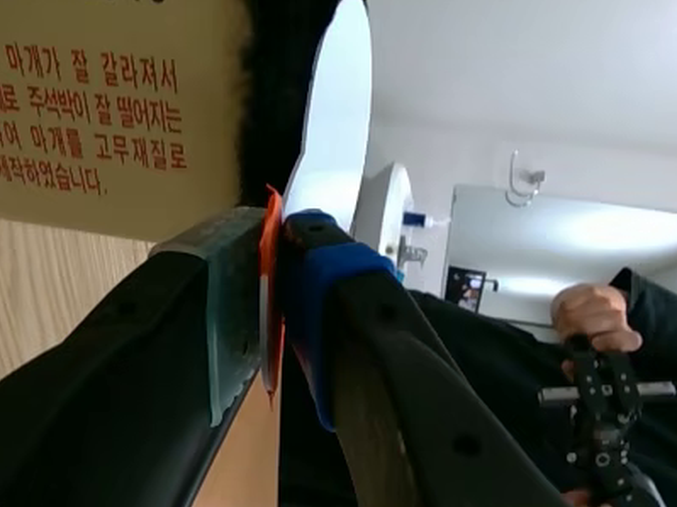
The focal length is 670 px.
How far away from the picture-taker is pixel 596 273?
8.226 ft

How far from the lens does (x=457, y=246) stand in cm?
253.5

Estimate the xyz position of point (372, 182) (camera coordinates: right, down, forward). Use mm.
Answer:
(112, -237, 2188)

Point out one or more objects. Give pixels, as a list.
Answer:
- white disc (330, 136)

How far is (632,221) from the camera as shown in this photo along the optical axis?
242.5 centimetres

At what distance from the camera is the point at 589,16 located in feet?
5.285

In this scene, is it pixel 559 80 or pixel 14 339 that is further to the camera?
pixel 559 80

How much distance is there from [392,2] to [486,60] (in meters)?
0.367

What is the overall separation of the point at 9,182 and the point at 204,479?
1.226 ft

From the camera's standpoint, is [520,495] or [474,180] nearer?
[520,495]

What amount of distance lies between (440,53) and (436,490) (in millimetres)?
1970

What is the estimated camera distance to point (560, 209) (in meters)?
2.454

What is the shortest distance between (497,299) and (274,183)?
2.525 metres

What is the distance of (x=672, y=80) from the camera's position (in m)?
1.830

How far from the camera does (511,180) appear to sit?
2446 millimetres

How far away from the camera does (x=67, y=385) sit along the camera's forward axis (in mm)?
71

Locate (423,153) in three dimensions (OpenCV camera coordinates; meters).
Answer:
(0.317, -0.377, 2.477)

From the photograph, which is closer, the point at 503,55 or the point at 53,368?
the point at 53,368
